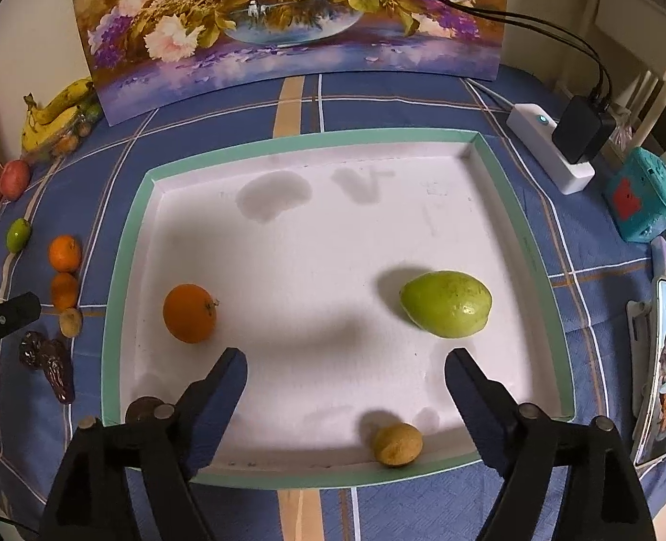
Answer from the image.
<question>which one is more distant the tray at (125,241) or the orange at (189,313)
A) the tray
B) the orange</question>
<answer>A</answer>
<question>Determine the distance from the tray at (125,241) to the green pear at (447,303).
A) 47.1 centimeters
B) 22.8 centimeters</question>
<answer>B</answer>
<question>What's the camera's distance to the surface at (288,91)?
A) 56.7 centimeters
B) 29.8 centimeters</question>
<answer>B</answer>
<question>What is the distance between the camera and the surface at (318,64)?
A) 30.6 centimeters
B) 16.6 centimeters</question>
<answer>A</answer>
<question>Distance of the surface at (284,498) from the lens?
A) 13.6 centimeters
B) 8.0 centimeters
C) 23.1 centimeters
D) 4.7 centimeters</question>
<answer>A</answer>
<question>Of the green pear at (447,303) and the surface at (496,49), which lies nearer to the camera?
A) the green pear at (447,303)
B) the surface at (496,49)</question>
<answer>A</answer>
